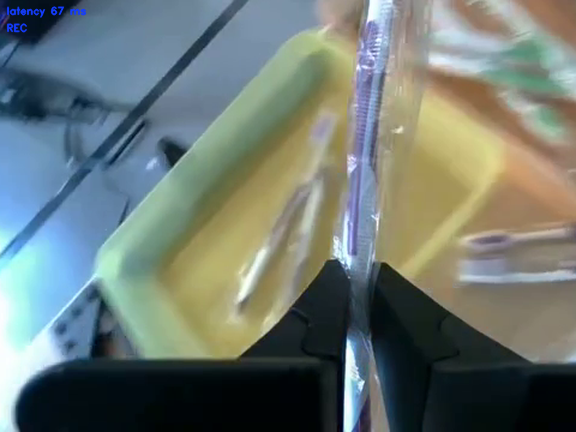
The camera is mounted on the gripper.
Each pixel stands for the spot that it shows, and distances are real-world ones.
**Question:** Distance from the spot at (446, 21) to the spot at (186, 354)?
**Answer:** roughly 33.3 centimetres

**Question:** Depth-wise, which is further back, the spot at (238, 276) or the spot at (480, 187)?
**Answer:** The spot at (238, 276) lies farther out.

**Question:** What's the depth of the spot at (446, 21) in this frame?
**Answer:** I'd estimate 30.5 centimetres.

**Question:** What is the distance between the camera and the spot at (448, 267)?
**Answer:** 26.0 centimetres, roughly.

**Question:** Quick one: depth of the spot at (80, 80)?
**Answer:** It's 202.3 centimetres away.

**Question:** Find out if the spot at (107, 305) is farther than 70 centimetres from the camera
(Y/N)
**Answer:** N

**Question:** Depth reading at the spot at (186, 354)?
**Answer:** Maybe 30.0 centimetres.

